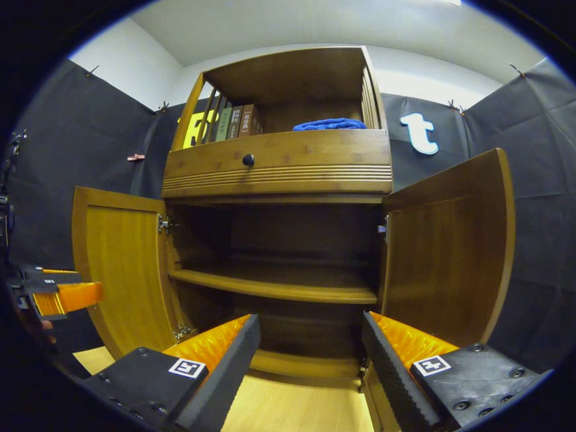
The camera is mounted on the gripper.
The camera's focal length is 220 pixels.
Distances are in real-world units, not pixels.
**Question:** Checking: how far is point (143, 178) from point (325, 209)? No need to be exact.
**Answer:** About 271 millimetres apart.

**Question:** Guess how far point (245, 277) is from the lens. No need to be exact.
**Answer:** Estimated at 146 millimetres.

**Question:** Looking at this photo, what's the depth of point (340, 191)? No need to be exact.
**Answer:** It's about 102 millimetres away.

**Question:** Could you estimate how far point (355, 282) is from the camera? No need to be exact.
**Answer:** Close to 136 millimetres.

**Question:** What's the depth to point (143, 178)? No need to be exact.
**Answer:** The camera is 263 millimetres from point (143, 178).

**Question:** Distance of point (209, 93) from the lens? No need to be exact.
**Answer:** Somewhere near 306 millimetres.

